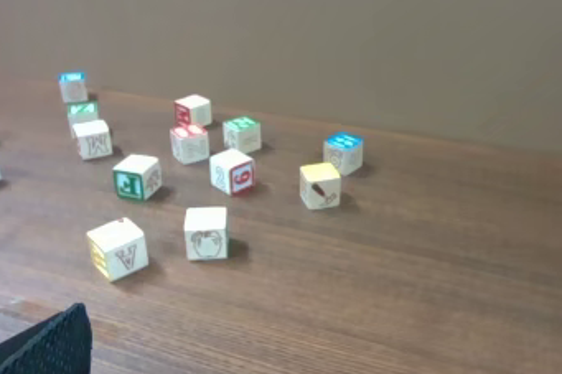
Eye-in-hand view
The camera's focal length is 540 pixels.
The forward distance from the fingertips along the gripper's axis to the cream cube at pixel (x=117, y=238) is 0.247 m.
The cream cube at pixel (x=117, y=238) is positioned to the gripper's left.
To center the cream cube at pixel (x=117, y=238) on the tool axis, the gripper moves 0.168 m left and 0.150 m down.
